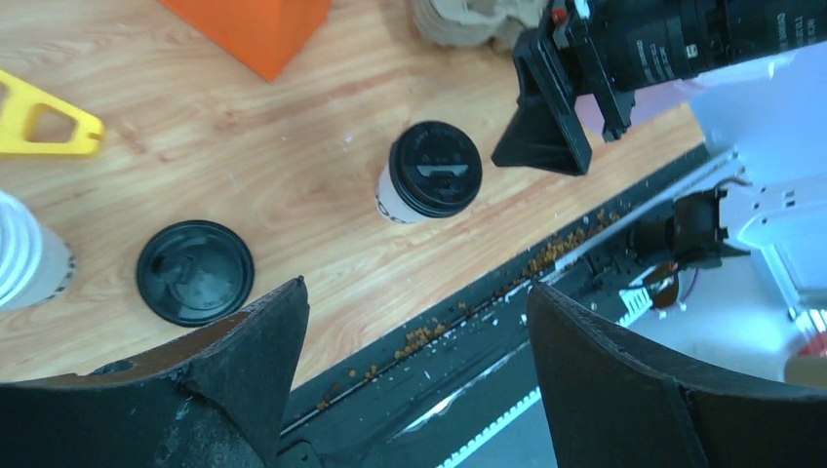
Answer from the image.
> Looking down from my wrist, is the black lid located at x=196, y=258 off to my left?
yep
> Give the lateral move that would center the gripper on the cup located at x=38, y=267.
25.2 cm left
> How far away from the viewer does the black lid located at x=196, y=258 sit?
36.9 cm
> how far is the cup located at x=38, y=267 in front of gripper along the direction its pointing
7.7 cm
